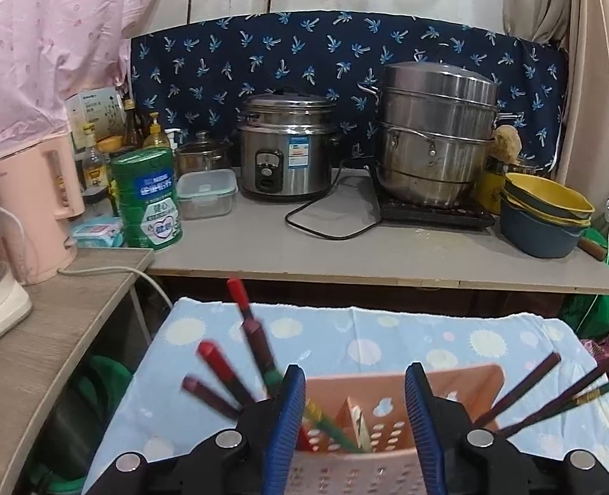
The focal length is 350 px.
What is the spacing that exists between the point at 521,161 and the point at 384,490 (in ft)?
3.150

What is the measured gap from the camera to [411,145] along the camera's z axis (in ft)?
2.278

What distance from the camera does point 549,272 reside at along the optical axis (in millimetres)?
605

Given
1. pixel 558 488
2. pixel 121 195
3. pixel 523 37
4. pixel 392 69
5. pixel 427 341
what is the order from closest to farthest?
pixel 558 488 → pixel 427 341 → pixel 121 195 → pixel 392 69 → pixel 523 37

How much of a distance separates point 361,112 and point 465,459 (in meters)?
1.066

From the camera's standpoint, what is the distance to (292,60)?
944 millimetres

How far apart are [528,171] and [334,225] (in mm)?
579

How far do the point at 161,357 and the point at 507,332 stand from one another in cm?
52.1

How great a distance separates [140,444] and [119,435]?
0.032 meters

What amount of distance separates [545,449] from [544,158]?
0.908 meters

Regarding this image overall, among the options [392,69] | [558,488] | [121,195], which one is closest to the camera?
[558,488]

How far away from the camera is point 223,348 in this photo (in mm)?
443

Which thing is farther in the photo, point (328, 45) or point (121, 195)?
point (328, 45)

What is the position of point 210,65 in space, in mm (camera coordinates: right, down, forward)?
(-311, -575, 974)

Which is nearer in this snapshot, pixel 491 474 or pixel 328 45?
pixel 491 474

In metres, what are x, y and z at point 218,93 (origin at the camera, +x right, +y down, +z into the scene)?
(-0.287, -0.497, 1.025)

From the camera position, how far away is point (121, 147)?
89.3 centimetres

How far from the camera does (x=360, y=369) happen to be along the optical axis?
41.5 cm

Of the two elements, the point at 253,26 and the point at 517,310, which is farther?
the point at 253,26

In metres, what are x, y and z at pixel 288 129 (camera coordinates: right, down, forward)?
(-0.041, -0.273, 0.775)

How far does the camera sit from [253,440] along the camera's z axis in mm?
77

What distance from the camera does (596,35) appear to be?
2.046ft

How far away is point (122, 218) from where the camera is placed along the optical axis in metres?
0.630
